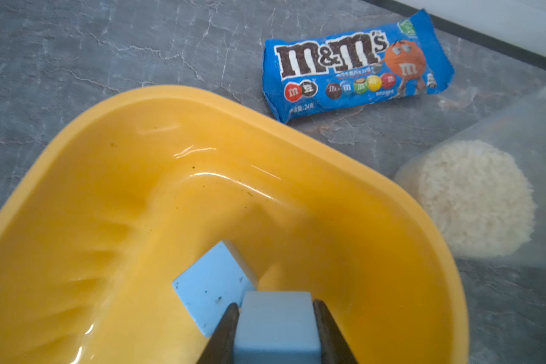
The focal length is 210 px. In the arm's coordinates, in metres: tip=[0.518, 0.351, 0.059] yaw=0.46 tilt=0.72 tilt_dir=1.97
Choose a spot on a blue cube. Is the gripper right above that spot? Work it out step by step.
Blue cube: at (276, 335)
Where the gripper would land: (276, 312)
Error right in the picture: about -0.001 m
Error up in the picture: about -0.002 m
Picture right, in the arm's axes = (cos(yaw), sin(yaw)) = (cos(0.46), sin(0.46)) = (0.896, 0.444)
Picture up, in the arm's axes = (-sin(yaw), cos(yaw)) = (-0.444, 0.896)
Move = error right * picture right + error up * picture up = -0.001 * (0.896, 0.444) + (-0.002) * (-0.444, 0.896) = (0.000, -0.002) m
Target = tip + move = (0.518, 0.351) + (0.000, -0.002) = (0.518, 0.349) m
Distance to move = sqrt(0.000^2 + (-0.002)^2) = 0.002 m
Lined up (within 0.02 m)? 0.002 < 0.02, so yes
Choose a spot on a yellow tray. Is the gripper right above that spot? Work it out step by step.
Yellow tray: at (74, 138)
Where the gripper would land: (276, 312)
Error right in the picture: about -0.077 m
Error up in the picture: about 0.063 m
Picture right, in the arm's axes = (cos(yaw), sin(yaw)) = (cos(0.46), sin(0.46)) = (0.896, 0.444)
Picture up, in the arm's axes = (-sin(yaw), cos(yaw)) = (-0.444, 0.896)
Move = error right * picture right + error up * picture up = -0.077 * (0.896, 0.444) + 0.063 * (-0.444, 0.896) = (-0.097, 0.022) m
Target = tip + move = (0.518, 0.351) + (-0.097, 0.022) = (0.421, 0.373) m
Distance to move = sqrt((-0.097)^2 + 0.022^2) = 0.099 m
Lined up (within 0.02 m)? 0.099 >= 0.02, so no
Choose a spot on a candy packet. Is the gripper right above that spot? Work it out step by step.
Candy packet: at (356, 66)
Where the gripper would land: (276, 312)
Error right in the picture: about 0.059 m
Error up in the picture: about 0.145 m
Picture right, in the arm's axes = (cos(yaw), sin(yaw)) = (cos(0.46), sin(0.46)) = (0.896, 0.444)
Picture up, in the arm's axes = (-sin(yaw), cos(yaw)) = (-0.444, 0.896)
Move = error right * picture right + error up * picture up = 0.059 * (0.896, 0.444) + 0.145 * (-0.444, 0.896) = (-0.012, 0.156) m
Target = tip + move = (0.518, 0.351) + (-0.012, 0.156) = (0.506, 0.507) m
Distance to move = sqrt((-0.012)^2 + 0.156^2) = 0.156 m
Lined up (within 0.02 m)? 0.156 >= 0.02, so no
